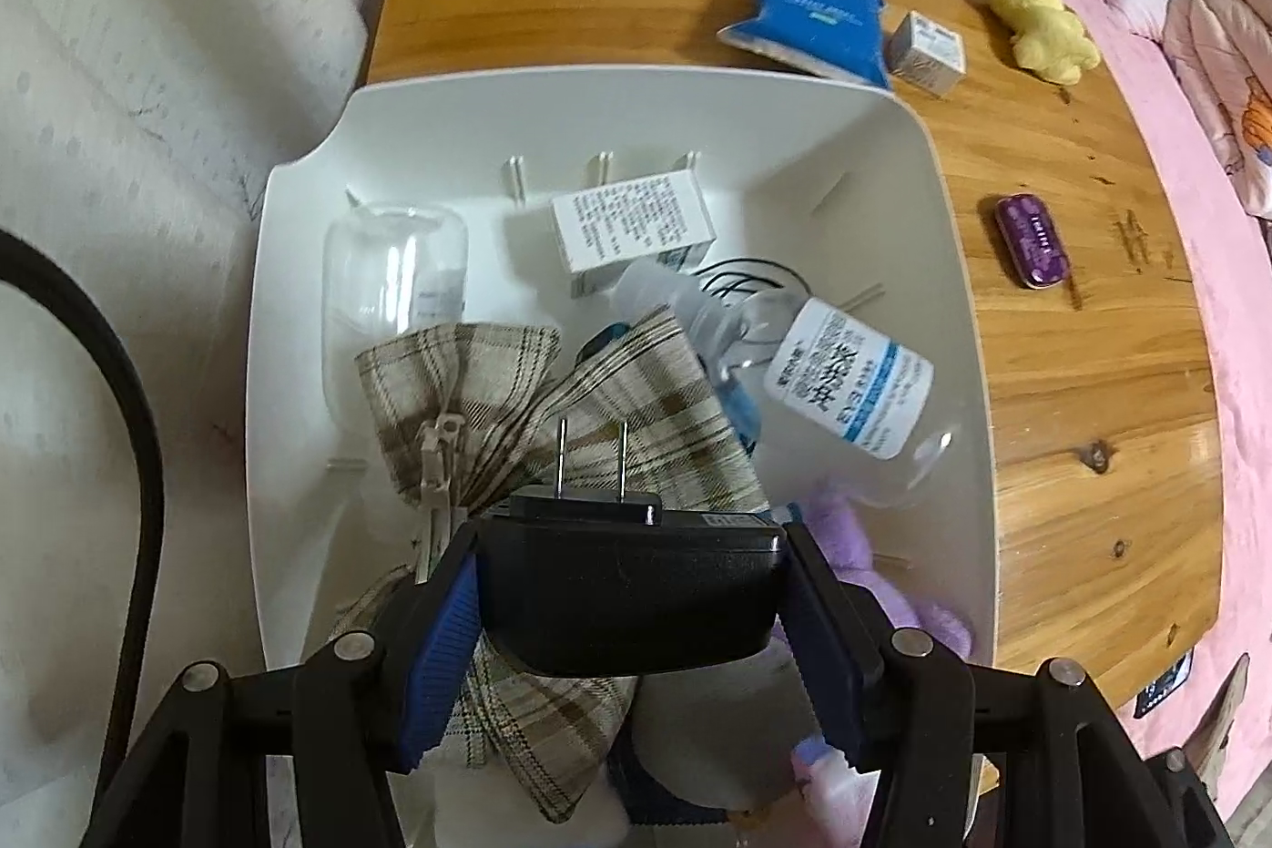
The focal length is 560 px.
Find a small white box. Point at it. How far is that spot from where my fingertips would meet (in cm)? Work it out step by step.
Where the fingertips would meet: at (623, 527), depth ~ 13.1 cm
Small white box: at (613, 224), depth ~ 20.1 cm
Forward = object depth - fingertip depth = 20.1 - 13.1 = 7.0 cm
Right of the fingertips ~ -0.4 cm
Down from the fingertips ~ -9.3 cm
Total distance = sqrt(forward**2 + right**2 + down**2) = sqrt(7.0**2 + (-0.4)**2 + (-9.3)**2) = 11.6 cm
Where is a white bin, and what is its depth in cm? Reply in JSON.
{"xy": [825, 178], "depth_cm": 21.7}
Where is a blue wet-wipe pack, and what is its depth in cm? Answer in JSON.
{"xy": [815, 23], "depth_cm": 22.0}
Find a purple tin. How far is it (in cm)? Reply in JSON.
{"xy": [1027, 228], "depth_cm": 24.1}
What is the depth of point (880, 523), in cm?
18.7
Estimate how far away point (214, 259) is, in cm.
18.2
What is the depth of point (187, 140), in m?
0.22
